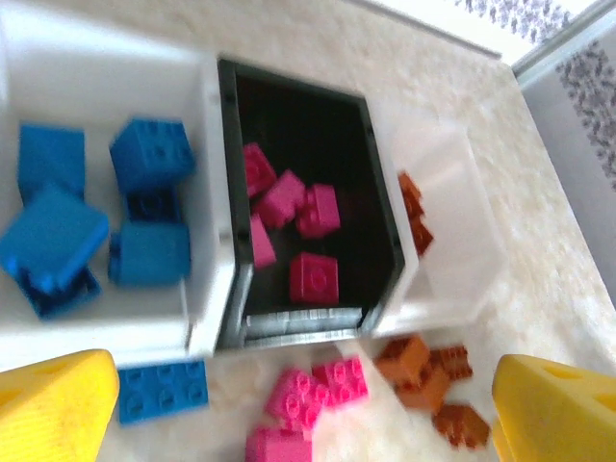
Looking at the picture, what's the actual width of the blue lego at (x=152, y=158)? Round it. Answer in a sentence.
Edge to edge, the blue lego at (x=152, y=158) spans 5 centimeters.

Where along the depth axis is the blue lego at (x=152, y=158), counting from the camera? Round it. Answer in a sentence.
The blue lego at (x=152, y=158) lies at roughly 21 centimeters from the camera.

Find the distance between the small blue brick at (x=161, y=390) and the blue lego at (x=152, y=158). Round it. Answer in a sentence.
The straight-line distance between the small blue brick at (x=161, y=390) and the blue lego at (x=152, y=158) is 13 centimeters.

